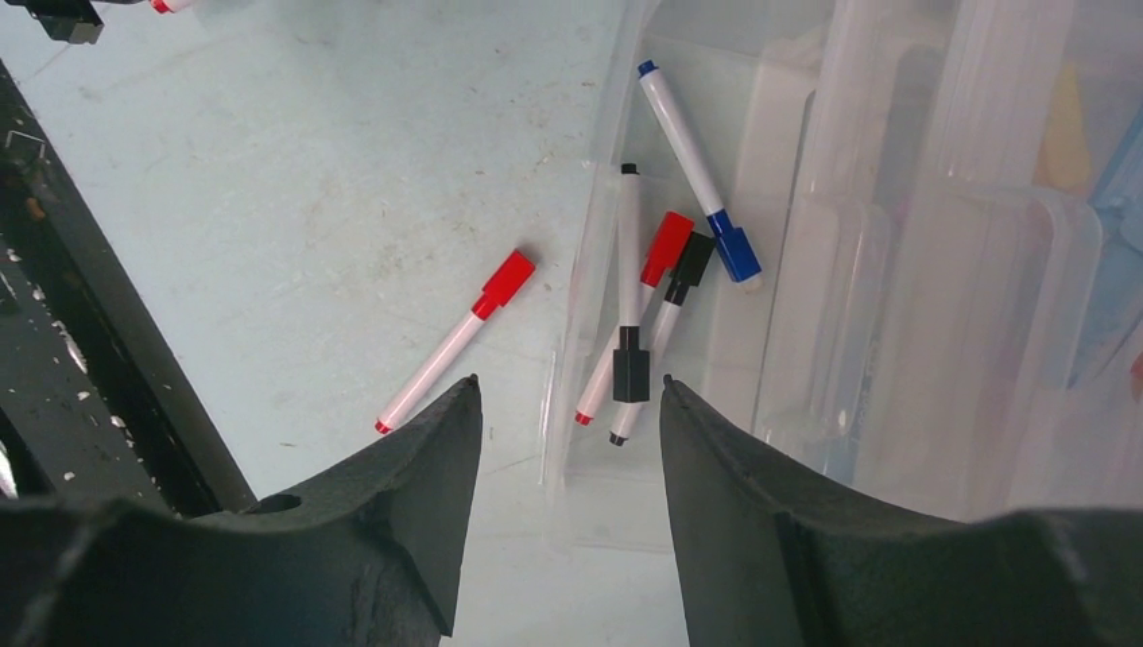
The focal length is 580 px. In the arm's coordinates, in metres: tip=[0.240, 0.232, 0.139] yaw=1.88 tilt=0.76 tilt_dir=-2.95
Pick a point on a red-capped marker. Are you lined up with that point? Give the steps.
Red-capped marker: at (518, 268)
Spot straight below the gripper: (540, 321)
Gap right in the picture ≈ -0.011 m
Gap up in the picture ≈ 0.025 m
Picture right, in the arm's axes = (cos(yaw), sin(yaw)) = (cos(1.88), sin(1.88)) = (-0.304, 0.953)
Picture up, in the arm's axes = (-sin(yaw), cos(yaw)) = (-0.953, -0.304)
Move = gap right * picture right + gap up * picture up = -0.011 * (-0.304, 0.953) + 0.025 * (-0.953, -0.304) = (-0.020, -0.018) m
New position = tip + move = (0.240, 0.232) + (-0.020, -0.018) = (0.220, 0.214) m
Length of the move = sqrt((-0.020)^2 + (-0.018)^2) = 0.027 m
Lined up (within 0.02 m)? 0.027 >= 0.02, so no
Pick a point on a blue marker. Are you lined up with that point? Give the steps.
Blue marker: at (736, 252)
Spot straight below the gripper: (540, 321)
Gap right in the picture ≈ 0.086 m
Gap up in the picture ≈ 0.033 m
Picture right, in the arm's axes = (cos(yaw), sin(yaw)) = (cos(1.88), sin(1.88)) = (-0.304, 0.953)
Picture up, in the arm's axes = (-sin(yaw), cos(yaw)) = (-0.953, -0.304)
Move = gap right * picture right + gap up * picture up = 0.086 * (-0.304, 0.953) + 0.033 * (-0.953, -0.304) = (-0.058, 0.072) m
New position = tip + move = (0.240, 0.232) + (-0.058, 0.072) = (0.182, 0.304) m
Length of the move = sqrt((-0.058)^2 + 0.072^2) = 0.092 m
Lined up (within 0.02 m)? 0.092 >= 0.02, so no
